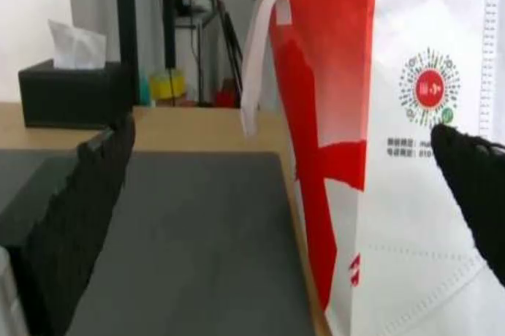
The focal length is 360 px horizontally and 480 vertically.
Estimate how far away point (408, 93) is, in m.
0.27
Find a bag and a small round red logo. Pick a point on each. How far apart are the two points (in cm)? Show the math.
Bag: pixel (382, 25), depth: about 26.4 cm
Small round red logo: pixel (428, 84), depth: about 26.6 cm
Gap in the image plane: about 4.8 cm
Depth gap = 26.6 - 26.4 = 0.2 cm
Distance = sqrt(gap in the image plane^2 + depth gap^2) = sqrt(4.8^2 + 0.2^2) = 4.8 cm
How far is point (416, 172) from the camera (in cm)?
27.5
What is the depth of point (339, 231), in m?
0.30
